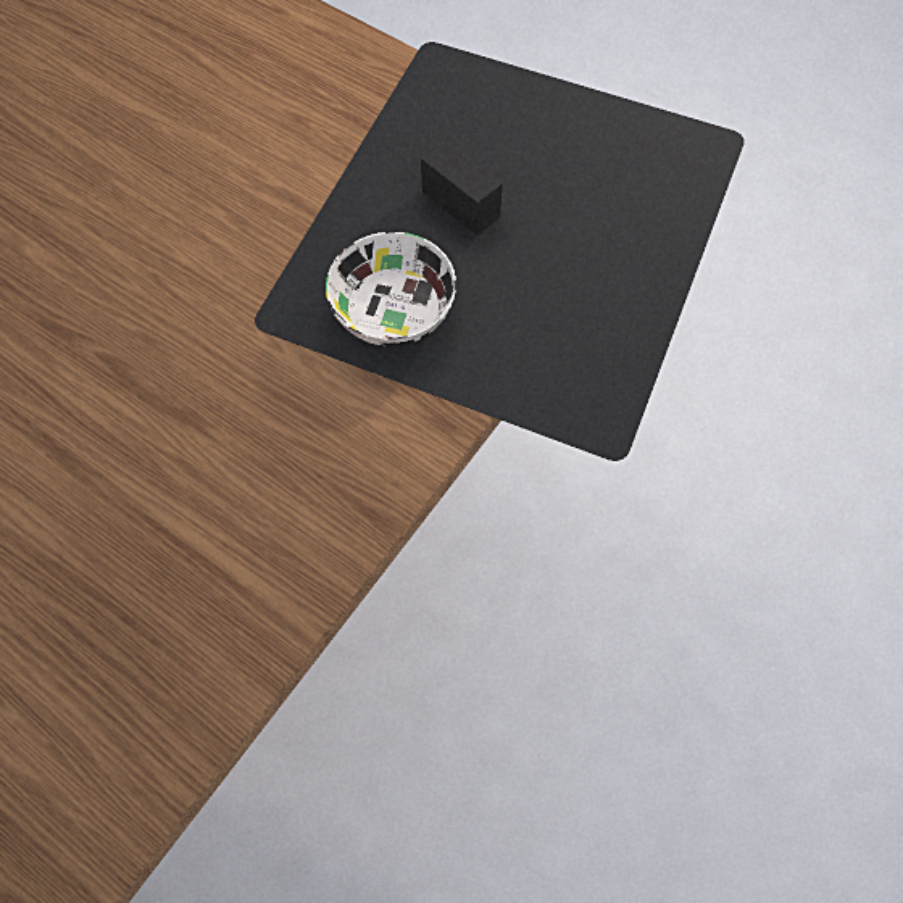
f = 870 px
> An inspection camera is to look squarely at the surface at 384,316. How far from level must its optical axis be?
Roughly 90°
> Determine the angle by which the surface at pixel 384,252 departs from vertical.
Roughly 26°
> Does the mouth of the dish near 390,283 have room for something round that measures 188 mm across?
No
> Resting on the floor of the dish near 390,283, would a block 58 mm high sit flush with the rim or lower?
No
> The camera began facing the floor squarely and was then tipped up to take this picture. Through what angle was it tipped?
Roughly 25°
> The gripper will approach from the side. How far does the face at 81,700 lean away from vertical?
Roughly 90°
